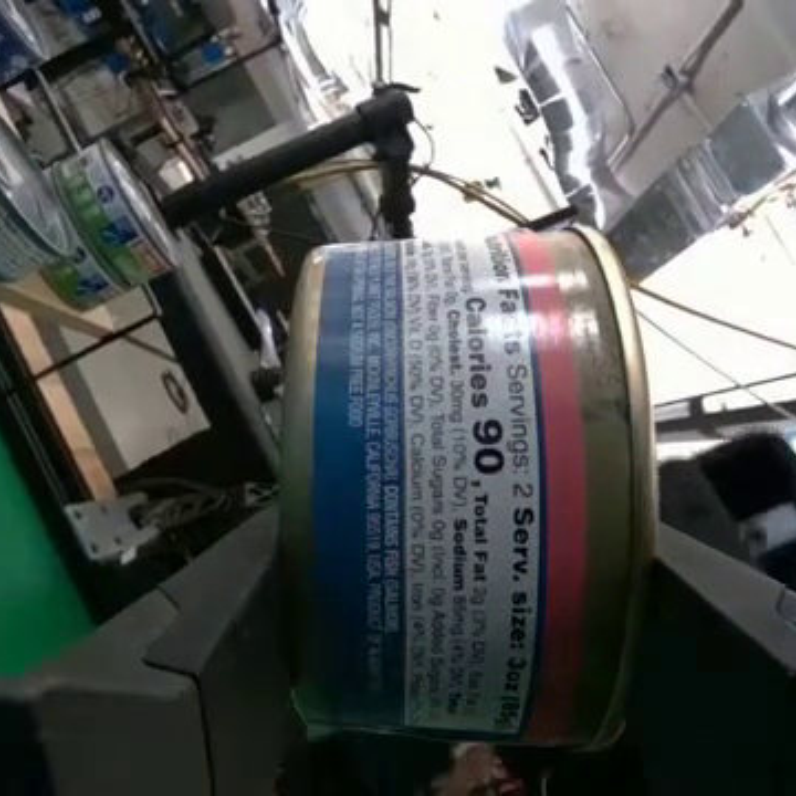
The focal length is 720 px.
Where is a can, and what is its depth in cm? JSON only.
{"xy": [461, 491], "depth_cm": 8.2}
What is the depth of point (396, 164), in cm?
108.5
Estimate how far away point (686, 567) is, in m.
0.079
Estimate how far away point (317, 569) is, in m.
0.085
